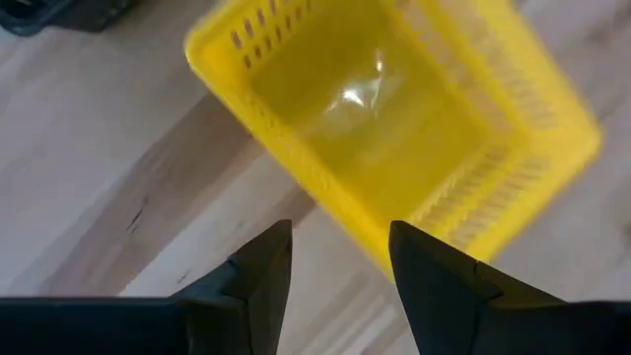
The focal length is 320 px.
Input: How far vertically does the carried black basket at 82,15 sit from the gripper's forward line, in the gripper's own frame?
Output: That's 7.5 centimetres up, gripper frame.
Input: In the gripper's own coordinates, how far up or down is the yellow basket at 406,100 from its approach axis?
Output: Shift 3.6 centimetres up to line up.
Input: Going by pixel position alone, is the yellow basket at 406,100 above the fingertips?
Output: Yes.
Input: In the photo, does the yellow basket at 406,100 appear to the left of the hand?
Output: No
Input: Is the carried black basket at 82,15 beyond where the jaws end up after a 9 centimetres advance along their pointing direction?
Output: No
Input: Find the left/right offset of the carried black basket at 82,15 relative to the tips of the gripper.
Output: 10.7 centimetres left, more or less.
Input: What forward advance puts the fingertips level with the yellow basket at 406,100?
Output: 9.6 centimetres along the approach axis.
